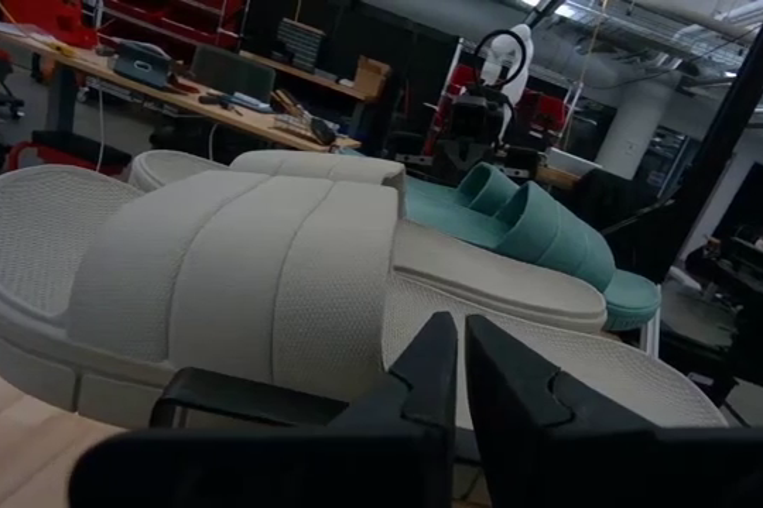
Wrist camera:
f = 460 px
What horizontal-and-vertical displacement aligns the gripper with the grey slides at (246, 268) in cm? Use a full sentence. Answer: The sideways and vertical offset from the gripper's axis to the grey slides at (246, 268) is 5.1 centimetres left and 1.6 centimetres up.
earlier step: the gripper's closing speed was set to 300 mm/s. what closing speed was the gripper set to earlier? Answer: it was set to 300 mm/s.
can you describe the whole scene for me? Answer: a black gripper is in front of a pair of light grey slides, with teal slides behind them on the right. in the background there's a wooden workbench with assorted items on it, some red shelving and a white and black piece of equipment. the room looks like a workshop or lab with exposed pipes on the ceiling.
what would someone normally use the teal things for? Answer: they're slip-on sandals, worn on the feet for casual walking around.
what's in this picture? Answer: a close-up of a pair of light grey slides with teal slides behind them, seen past a black gripper in a workshop-like room.
